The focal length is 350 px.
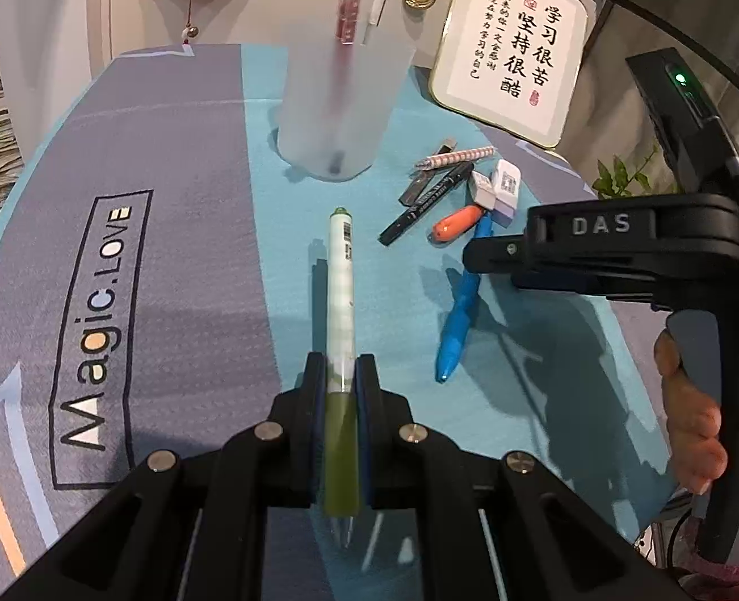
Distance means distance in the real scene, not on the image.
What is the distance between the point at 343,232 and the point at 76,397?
13.5 centimetres

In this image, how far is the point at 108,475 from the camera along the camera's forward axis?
9.0 cm

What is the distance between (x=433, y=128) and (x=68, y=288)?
0.33 m

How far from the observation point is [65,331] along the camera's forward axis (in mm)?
111

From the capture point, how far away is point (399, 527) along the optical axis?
11.6 cm

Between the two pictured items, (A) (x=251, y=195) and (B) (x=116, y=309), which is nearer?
(B) (x=116, y=309)

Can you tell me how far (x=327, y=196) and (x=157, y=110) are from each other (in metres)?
0.17

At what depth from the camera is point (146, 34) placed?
0.40 meters

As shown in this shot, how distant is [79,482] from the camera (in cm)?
8.2

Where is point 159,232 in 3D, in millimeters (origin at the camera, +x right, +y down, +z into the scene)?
(-111, -35, 157)

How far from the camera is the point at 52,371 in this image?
100 mm

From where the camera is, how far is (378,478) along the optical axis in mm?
73

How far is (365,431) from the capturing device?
87 millimetres

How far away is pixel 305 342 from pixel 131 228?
0.12 m

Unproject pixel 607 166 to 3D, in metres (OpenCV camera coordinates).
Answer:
(0.634, -0.336, 0.709)

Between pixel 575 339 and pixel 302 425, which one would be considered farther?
pixel 575 339

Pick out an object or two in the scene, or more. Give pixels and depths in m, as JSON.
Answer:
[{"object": "round table mat", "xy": [185, 224], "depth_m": 0.165}, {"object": "red pen", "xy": [347, 14], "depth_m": 0.125}, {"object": "frosted cup", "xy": [338, 99], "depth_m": 0.171}, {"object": "green-and-white pen", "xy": [342, 292], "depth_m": 0.132}]

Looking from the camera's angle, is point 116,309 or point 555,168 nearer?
point 116,309
